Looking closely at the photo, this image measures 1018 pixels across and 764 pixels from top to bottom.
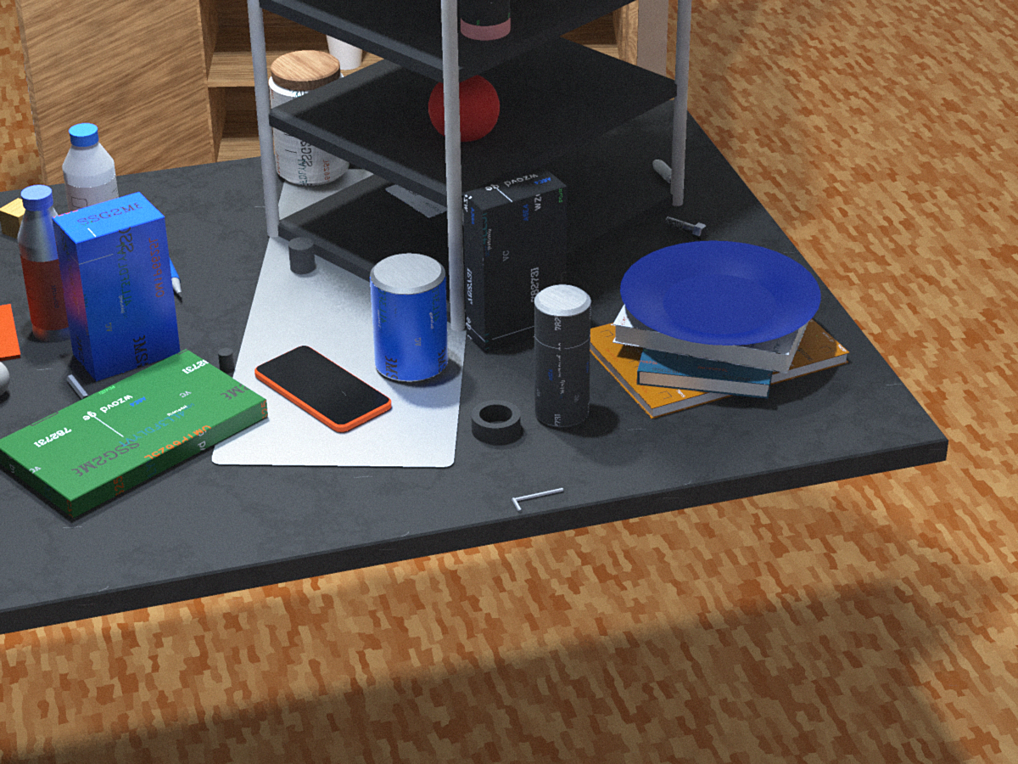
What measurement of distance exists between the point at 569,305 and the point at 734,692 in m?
1.13

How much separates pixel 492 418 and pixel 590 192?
0.44 metres

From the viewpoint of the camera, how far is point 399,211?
90.73 inches

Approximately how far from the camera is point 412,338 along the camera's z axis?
201.1 cm

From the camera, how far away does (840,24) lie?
4750 mm

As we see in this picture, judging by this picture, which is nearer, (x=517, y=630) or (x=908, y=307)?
(x=517, y=630)

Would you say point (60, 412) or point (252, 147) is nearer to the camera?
point (60, 412)

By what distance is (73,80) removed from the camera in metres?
3.45

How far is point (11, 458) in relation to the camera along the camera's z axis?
1.91 metres

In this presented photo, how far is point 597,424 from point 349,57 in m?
1.90

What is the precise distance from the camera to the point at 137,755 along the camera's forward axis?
109.99 inches

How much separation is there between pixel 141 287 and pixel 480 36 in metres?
0.42

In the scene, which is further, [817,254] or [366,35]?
[817,254]

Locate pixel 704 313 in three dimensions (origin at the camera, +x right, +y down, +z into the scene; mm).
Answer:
(195, -68, 2046)

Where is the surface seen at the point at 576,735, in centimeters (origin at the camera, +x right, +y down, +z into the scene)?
(9.3, 48.5, 281.8)

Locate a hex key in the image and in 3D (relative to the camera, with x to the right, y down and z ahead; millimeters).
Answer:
(534, 496), at (23, 105, 1888)

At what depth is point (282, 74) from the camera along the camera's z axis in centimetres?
231.9

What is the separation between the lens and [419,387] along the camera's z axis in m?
2.04

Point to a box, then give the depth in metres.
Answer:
(511, 255), 2.044 metres
